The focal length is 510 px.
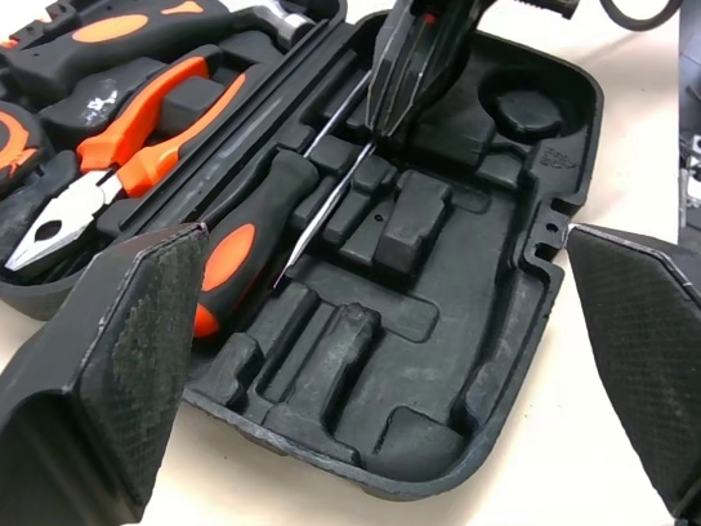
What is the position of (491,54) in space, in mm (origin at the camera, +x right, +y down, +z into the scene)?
(73, -107, 262)

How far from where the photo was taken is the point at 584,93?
24.4 cm

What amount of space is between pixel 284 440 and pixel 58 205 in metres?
0.12

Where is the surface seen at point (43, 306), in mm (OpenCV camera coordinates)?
(-110, 15, 183)

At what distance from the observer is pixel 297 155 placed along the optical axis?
0.22 m

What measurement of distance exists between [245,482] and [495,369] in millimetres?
100

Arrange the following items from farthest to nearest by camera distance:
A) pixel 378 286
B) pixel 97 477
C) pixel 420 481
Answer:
pixel 378 286 > pixel 420 481 > pixel 97 477

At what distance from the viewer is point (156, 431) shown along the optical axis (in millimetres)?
74

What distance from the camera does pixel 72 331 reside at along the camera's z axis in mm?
61

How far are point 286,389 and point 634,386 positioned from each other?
12.0 cm

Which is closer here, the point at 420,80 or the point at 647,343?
the point at 647,343

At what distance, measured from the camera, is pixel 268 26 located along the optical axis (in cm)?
26.8

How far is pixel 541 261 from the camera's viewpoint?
19.1cm

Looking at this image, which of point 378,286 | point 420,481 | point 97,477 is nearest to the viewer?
point 97,477

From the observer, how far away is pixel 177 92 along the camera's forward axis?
0.756 ft

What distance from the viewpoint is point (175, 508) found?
0.592ft

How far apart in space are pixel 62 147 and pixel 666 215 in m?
0.31

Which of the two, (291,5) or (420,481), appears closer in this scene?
(420,481)

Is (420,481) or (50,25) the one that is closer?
(420,481)

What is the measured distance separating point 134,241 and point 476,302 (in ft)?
0.51

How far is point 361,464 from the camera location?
157mm

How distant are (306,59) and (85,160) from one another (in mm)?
112

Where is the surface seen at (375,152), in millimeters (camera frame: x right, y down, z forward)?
(12, -50, 231)
